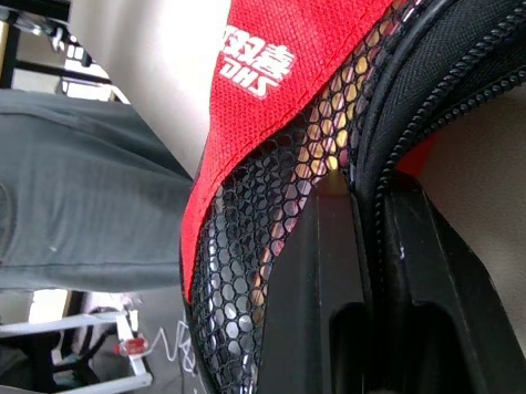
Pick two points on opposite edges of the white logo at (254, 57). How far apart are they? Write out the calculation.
Physical span ≈ 1.5 cm
Opposite edges: (243, 88), (261, 39)
Span in pixels = sqrt((261 - 243)^2 + (88 - 39)^2) = 52 px
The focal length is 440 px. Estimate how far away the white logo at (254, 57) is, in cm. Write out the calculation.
Depth = focal length * physical span / span in pixels = 440 * 1.5 / 52 = 12.7 cm
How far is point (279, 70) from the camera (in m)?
0.115
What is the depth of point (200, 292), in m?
0.127
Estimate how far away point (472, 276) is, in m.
0.066
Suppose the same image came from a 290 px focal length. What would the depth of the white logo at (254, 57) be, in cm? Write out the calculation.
Depth = focal length * physical span / span in pixels = 290 * 1.5 / 52 = 8.4 cm
